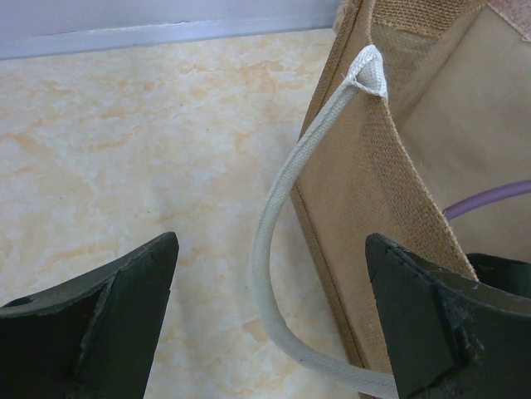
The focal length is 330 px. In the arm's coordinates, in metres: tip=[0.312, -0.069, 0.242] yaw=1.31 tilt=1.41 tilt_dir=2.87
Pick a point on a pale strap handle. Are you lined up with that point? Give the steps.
Pale strap handle: at (366, 76)
Going straight down, the gripper lands at: (253, 327)
Offset right in the picture ≈ 0.046 m
Offset up in the picture ≈ 0.081 m
Picture right, in the arm's axes = (cos(yaw), sin(yaw)) = (cos(1.31), sin(1.31)) = (0.258, 0.966)
Picture up, in the arm's axes = (-sin(yaw), cos(yaw)) = (-0.966, 0.258)
Move = offset right · picture right + offset up · picture up = 0.046 · (0.258, 0.966) + 0.081 · (-0.966, 0.258) = (-0.066, 0.065) m
New position = tip + move = (0.312, -0.069) + (-0.066, 0.065) = (0.246, -0.004) m
Distance to move = √((-0.066)² + 0.065²) = 0.093 m
Lined up (within 0.02 m)? 0.093 ≥ 0.02, so no
